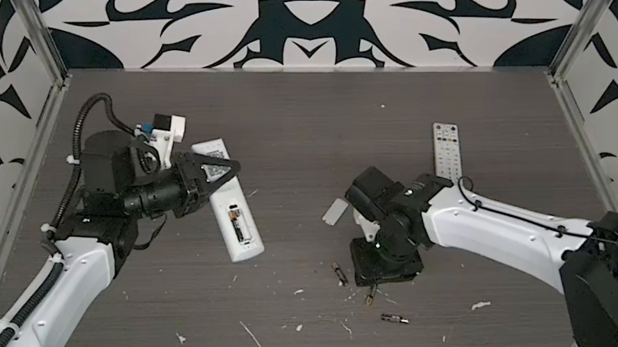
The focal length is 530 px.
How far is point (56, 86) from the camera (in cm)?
127.5
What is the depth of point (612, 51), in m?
1.092
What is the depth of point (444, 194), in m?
0.634
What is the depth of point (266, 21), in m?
1.176
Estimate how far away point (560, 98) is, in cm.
124.1
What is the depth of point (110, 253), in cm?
60.3
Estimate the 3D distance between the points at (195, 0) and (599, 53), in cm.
87.6
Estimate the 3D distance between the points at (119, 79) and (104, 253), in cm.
75.4
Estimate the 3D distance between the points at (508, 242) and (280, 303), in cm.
46.1
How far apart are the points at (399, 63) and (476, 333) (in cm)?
64.4
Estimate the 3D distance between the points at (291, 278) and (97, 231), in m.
0.406
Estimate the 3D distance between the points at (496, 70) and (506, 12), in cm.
16.1
